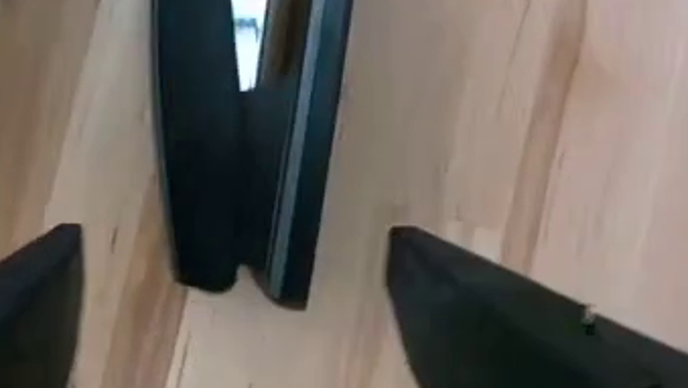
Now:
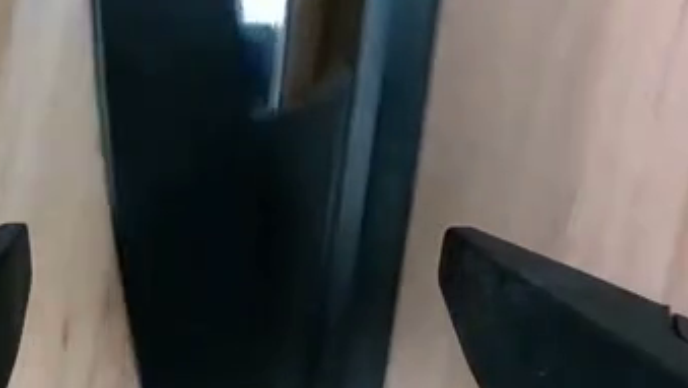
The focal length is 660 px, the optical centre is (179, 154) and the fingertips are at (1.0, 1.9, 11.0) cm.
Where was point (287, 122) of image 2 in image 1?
[260, 93]
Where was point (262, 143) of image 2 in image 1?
[245, 105]
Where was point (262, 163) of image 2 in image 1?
[248, 119]
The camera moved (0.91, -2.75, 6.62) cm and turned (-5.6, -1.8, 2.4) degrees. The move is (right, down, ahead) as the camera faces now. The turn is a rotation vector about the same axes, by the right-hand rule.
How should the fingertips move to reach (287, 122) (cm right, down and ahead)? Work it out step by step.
In image 1: (260, 93)
Lens distortion: small
Without the rotation = (260, 93) rotated by (5.6, 1.8, -2.4) degrees = (278, 23)
Shift in y = 23 - 122 = -99 px
Pixels from centre = 23 - 154 = -131 px
Depth = (focal length × move down - pixels from centre × move ahead) / shift = (660 × (-2.75) - (-131) × 6.62) / (-99) = (-1815 - (-867.22)) / (-99) = -947.78 / (-99) = 9.6 cm
Right of the camera = (x - centre x) × depth / focal length = (287 - 179) × 9.6 / 660 = 1.6 cm
Down from the camera = (y - centre y) × depth / focal length = (122 - 154) × 9.6 / 660 = -0.5 cm
From the fingertips = (right, down, depth) - fingertips = (1.6, -0.5, 9.6) - (1.0, 1.9, 11.0) = (0.6, -2.4, -1.4) cm
Between the fingers? no
